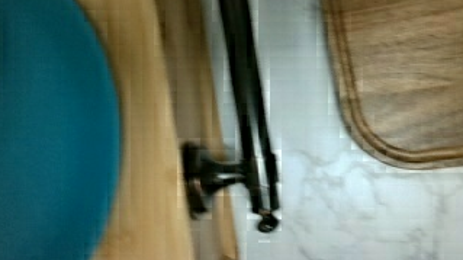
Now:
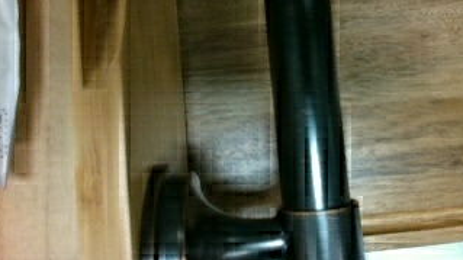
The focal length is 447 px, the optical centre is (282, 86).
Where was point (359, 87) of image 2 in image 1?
out of view
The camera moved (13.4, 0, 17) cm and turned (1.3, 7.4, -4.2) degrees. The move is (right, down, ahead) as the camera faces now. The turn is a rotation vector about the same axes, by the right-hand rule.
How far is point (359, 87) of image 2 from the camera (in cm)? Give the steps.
Match in image 1: out of view, so can't triangulate
Depth by eye ≈ 20.8 cm
